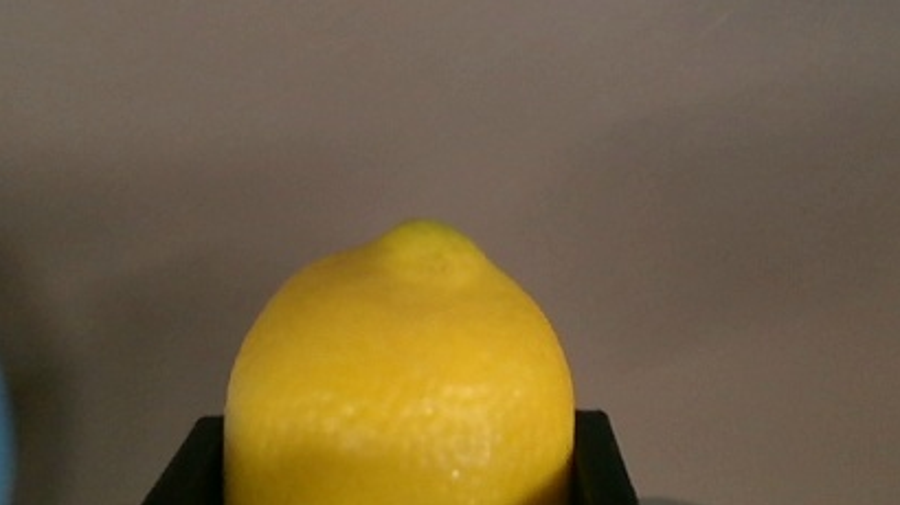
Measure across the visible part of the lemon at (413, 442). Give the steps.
Physical size ≈ 5.5 cm
Edges: (225, 442), (571, 442)
Size in the image = 571 − 225 = 346 px
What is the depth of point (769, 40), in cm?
30.7
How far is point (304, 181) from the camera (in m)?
0.295
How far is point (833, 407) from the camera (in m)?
0.334
